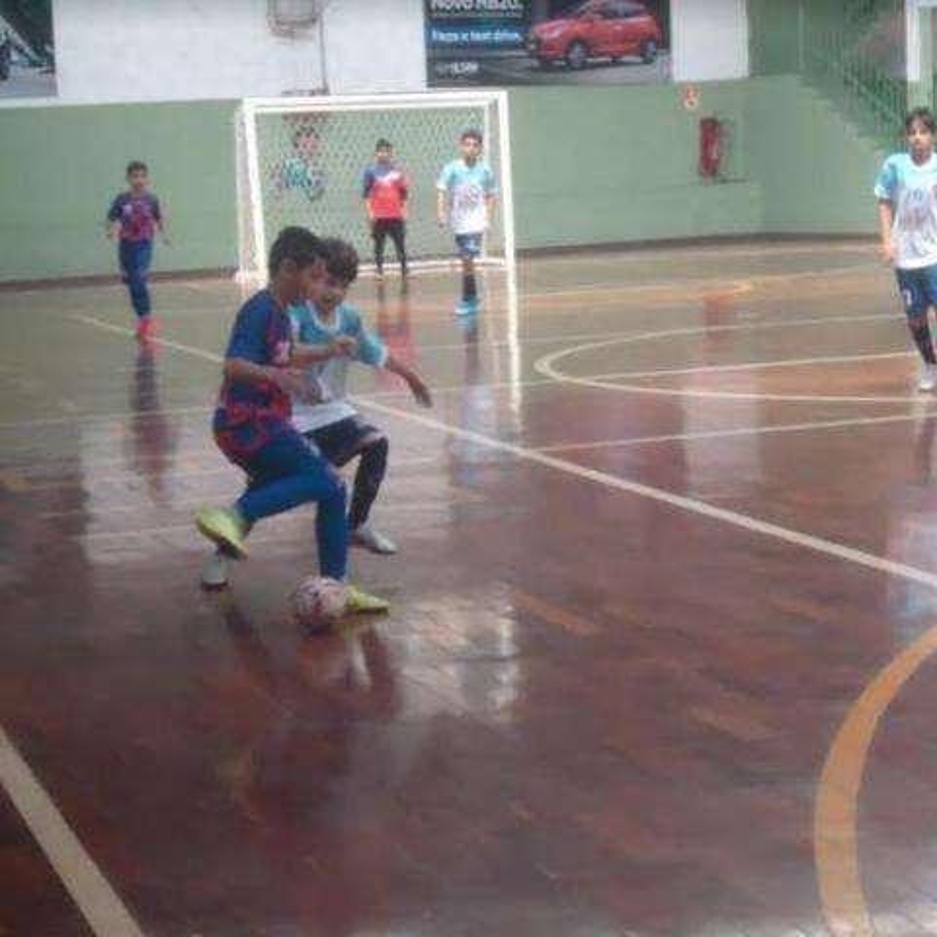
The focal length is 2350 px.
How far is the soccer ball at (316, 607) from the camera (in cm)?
925.0
